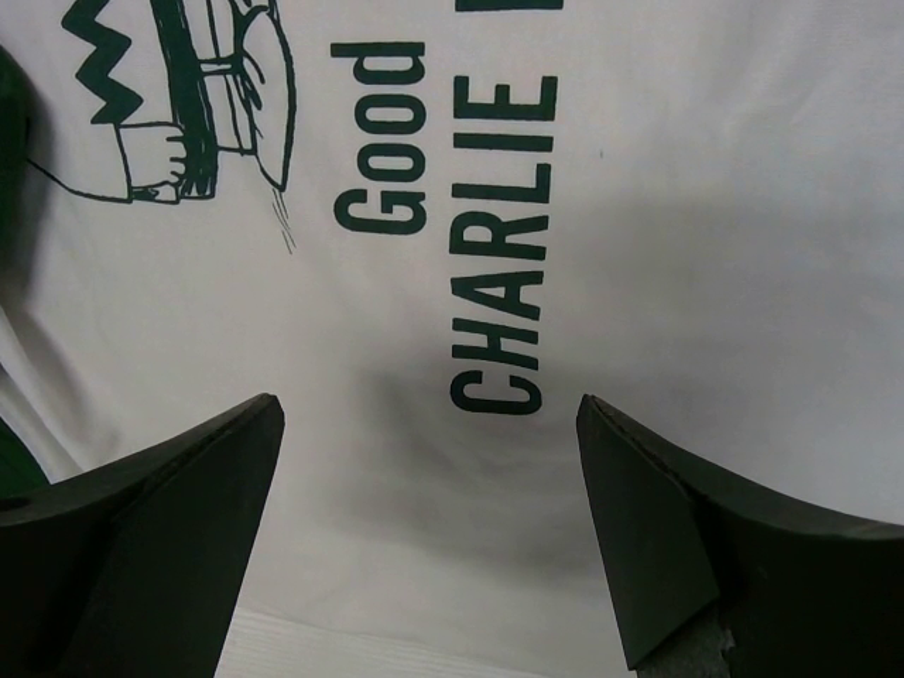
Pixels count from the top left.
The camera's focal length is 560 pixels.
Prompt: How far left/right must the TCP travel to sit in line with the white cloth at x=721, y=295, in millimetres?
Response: From here, 84 mm right.

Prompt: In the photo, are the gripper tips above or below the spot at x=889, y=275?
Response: The gripper tips appear below the spot at x=889, y=275 in the photo.

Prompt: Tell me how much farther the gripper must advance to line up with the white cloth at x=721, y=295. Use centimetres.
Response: Something like 3.1 cm.

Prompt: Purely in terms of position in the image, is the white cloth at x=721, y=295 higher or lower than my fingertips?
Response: In the image, the white cloth at x=721, y=295 appears higher than the fingertips.

